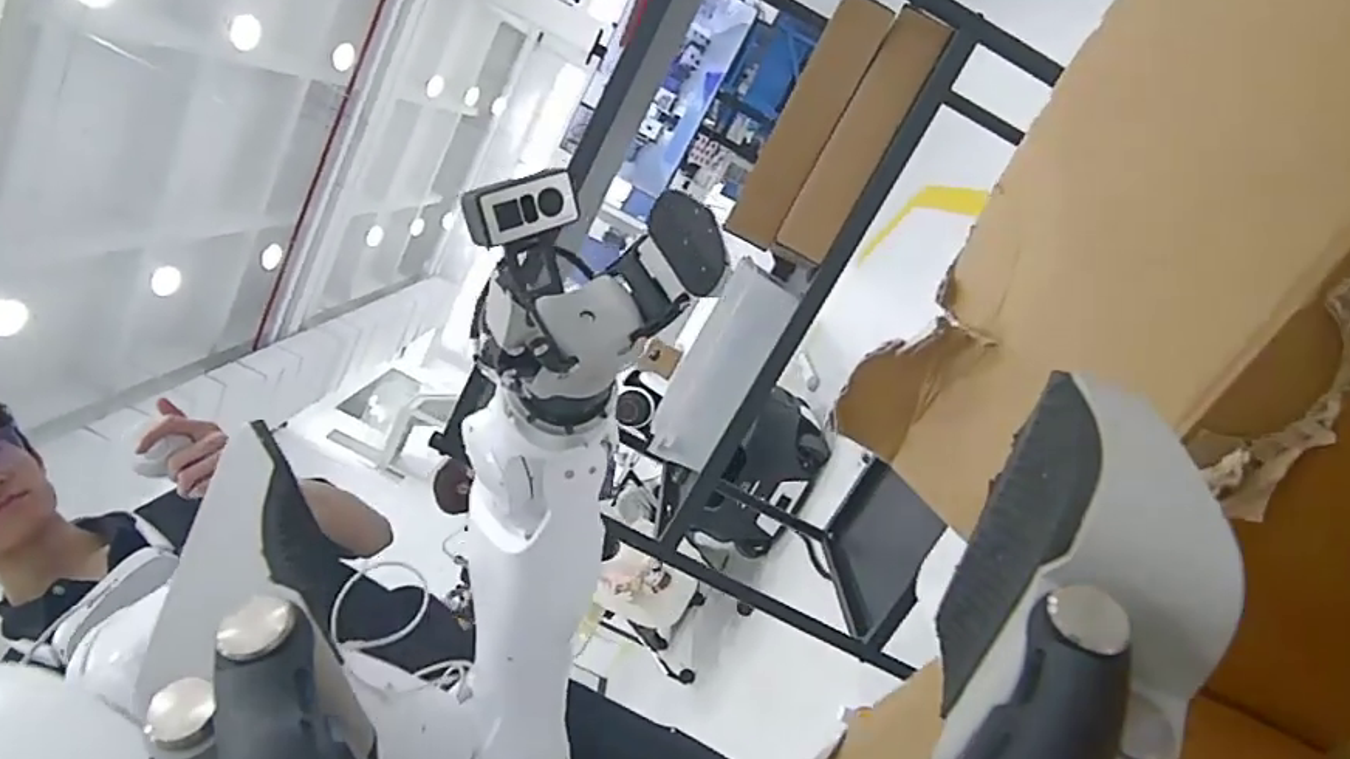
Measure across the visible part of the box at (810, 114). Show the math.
Physical span ≈ 32.7 cm
Opposite edges: (742, 238), (873, 0)
Span in pixels = √((873 - 742)² + (238 - 0)²) = 272 px
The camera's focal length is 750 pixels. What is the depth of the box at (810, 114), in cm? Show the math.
Depth = focal length × physical span / span in pixels = 750 × 32.7 / 272 = 90.2 cm
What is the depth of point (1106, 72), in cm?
32.1
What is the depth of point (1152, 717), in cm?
7.6
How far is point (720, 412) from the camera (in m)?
1.006
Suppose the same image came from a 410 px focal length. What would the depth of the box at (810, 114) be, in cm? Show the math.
Depth = focal length × physical span / span in pixels = 410 × 32.7 / 272 = 49.3 cm
